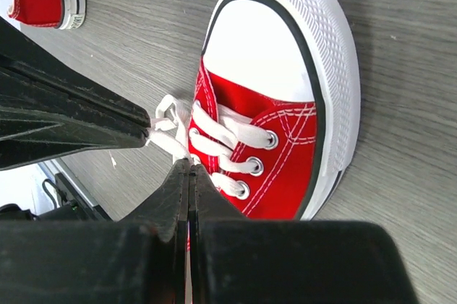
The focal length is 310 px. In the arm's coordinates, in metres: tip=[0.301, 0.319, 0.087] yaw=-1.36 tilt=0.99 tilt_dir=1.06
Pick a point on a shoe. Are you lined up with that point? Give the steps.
Shoe: at (48, 6)
Going straight down, the gripper lands at: (227, 153)
Gap right in the image ≈ -0.243 m
Gap up in the image ≈ 0.088 m
Image right, in the arm's axes = (cos(yaw), sin(yaw)) = (cos(-1.36), sin(-1.36)) = (0.209, -0.978)
Image up, in the arm's axes = (-sin(yaw), cos(yaw)) = (0.978, 0.209)
Move = gap right × image right + gap up × image up = -0.243 × (0.209, -0.978) + 0.088 × (0.978, 0.209) = (0.035, 0.256) m
New position = tip + move = (0.301, 0.319) + (0.035, 0.256) = (0.336, 0.575) m
Length of the move = √(0.035² + 0.256²) = 0.258 m
Lined up (within 0.02 m)? 0.258 ≥ 0.02, so no
